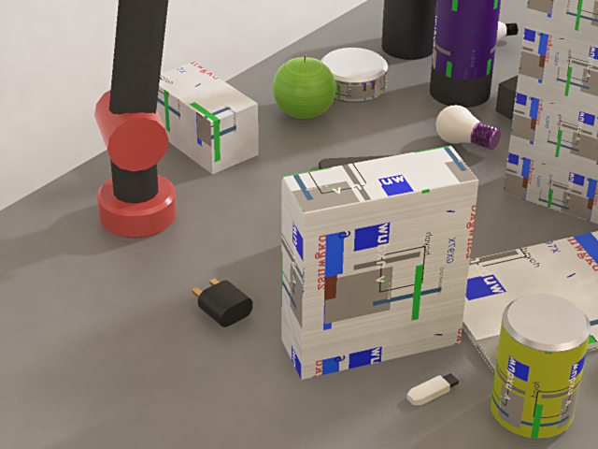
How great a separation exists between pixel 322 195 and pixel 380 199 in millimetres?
49

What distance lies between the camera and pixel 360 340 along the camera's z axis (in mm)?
1164

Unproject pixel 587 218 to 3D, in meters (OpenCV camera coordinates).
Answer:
(0.312, -0.007, 1.374)

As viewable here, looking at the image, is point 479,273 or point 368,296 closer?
point 368,296

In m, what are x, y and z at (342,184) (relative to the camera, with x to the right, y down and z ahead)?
(0.037, -0.034, 1.092)

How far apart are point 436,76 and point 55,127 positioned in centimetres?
48.7

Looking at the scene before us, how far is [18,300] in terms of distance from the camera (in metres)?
1.258

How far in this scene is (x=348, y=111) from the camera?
1.554 metres

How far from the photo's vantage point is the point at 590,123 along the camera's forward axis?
1.311m

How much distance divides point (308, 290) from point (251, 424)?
0.130 m

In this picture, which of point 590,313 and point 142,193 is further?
point 142,193

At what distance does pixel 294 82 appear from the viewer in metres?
1.494

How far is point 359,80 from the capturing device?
5.087 feet

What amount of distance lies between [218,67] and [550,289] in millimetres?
742

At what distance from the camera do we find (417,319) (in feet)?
3.850

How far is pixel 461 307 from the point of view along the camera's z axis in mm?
1184

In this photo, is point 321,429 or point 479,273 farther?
point 479,273

